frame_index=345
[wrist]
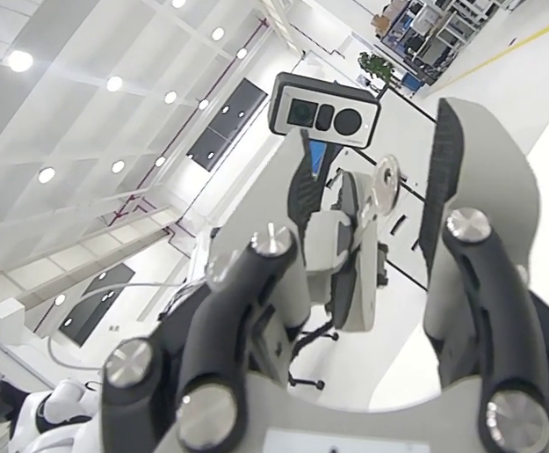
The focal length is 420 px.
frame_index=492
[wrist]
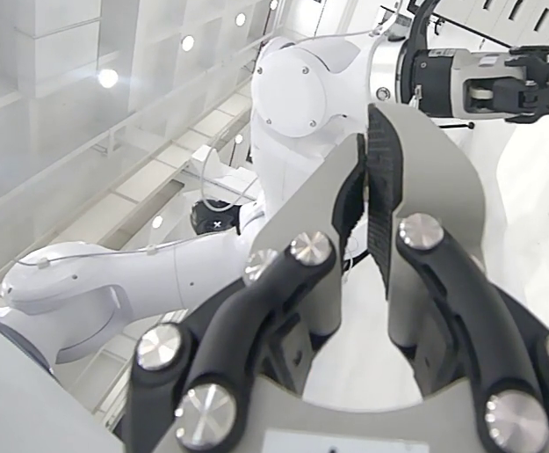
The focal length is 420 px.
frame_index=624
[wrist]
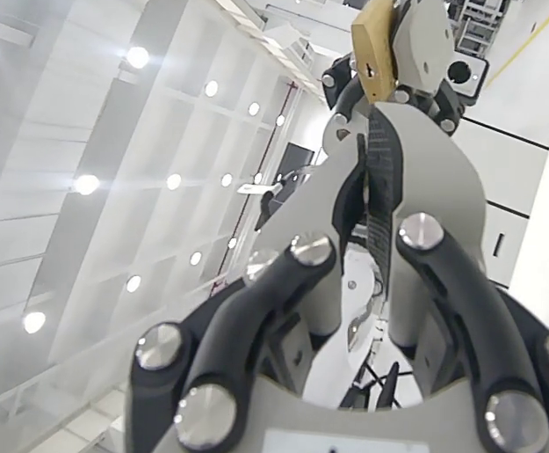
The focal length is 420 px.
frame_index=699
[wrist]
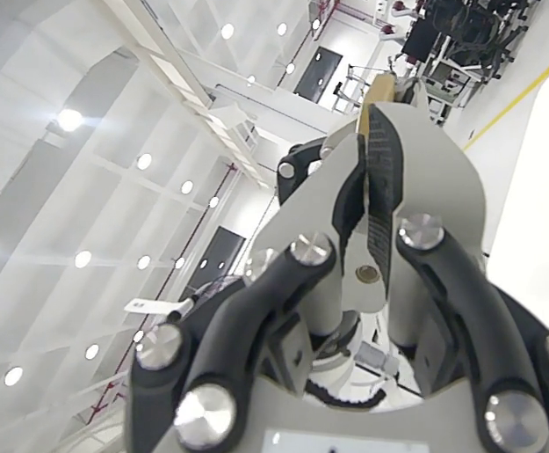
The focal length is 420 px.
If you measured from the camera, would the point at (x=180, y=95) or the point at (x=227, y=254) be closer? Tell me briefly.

Closer: the point at (x=180, y=95)

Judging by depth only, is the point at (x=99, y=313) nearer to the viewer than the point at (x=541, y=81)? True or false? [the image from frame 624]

false

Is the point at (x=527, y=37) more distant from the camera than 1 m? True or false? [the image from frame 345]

true

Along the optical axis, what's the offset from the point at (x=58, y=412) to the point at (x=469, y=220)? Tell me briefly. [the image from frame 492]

Estimated -0.36 m.

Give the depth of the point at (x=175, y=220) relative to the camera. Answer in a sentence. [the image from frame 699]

I'd estimate 6.45 m.

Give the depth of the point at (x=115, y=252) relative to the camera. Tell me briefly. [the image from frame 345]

Approximately 6.63 m.

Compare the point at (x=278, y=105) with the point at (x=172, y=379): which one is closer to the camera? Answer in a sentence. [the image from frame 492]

The point at (x=172, y=379) is the nearer one.

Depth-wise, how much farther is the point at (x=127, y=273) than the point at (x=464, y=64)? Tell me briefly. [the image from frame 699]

Something like 1.88 m.

